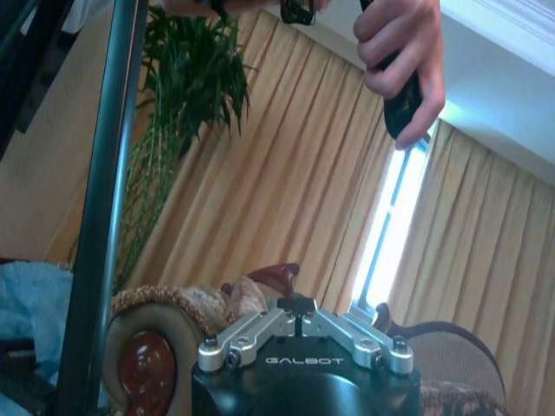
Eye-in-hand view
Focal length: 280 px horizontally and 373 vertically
- What's the depth to the curtains @ (x=286, y=191) (m)? Roughly is fine.
- 2.4 m
- What's the depth to point (x=276, y=246) (m)? Roughly is fine.
- 2.3 m
- What's the depth to point (x=540, y=216) (m)? Roughly is fine.
- 2.6 m
- What's the depth to point (x=288, y=83) (m)? Roughly is fine.
- 2.6 m
- What's the depth to point (x=198, y=162) (m)? Roughly is fine.
- 2.4 m
- What's the depth to point (x=155, y=281) (m)? Roughly is fine.
- 2.1 m
- Could you tell me how far apart the curtains @ (x=286, y=191) and point (x=198, y=162) really are (m)? Roughly is fine.
- 0.8 m
